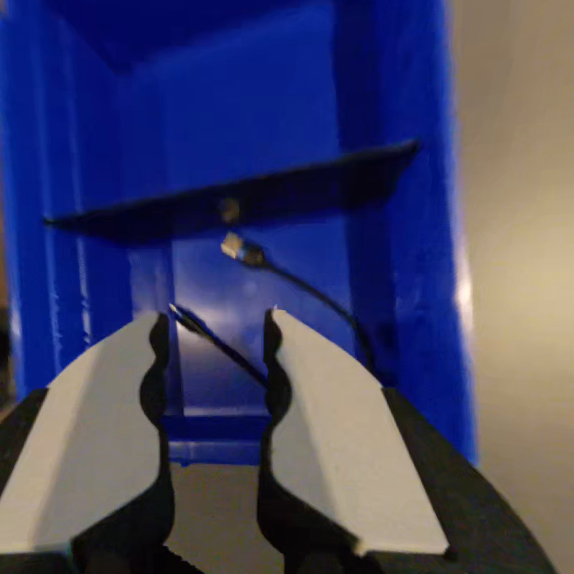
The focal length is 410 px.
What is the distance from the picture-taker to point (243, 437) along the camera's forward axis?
0.231 m

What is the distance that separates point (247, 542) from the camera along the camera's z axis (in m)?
0.262

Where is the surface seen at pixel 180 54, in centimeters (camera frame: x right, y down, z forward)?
(-8.1, -15.9, 31.1)

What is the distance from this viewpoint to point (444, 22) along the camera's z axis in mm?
176

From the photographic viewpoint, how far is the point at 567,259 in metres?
0.256

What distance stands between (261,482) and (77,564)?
35mm

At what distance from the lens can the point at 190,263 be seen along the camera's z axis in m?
0.291

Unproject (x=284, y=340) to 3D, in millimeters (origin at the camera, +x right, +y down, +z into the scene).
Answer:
(-2, 16, 113)

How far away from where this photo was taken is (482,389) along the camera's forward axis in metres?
0.253

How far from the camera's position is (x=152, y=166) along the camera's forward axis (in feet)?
0.999

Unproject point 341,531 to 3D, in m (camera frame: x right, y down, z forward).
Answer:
(0.008, 0.040, 0.062)

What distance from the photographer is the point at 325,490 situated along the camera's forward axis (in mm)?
69

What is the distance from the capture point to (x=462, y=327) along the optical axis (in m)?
0.163
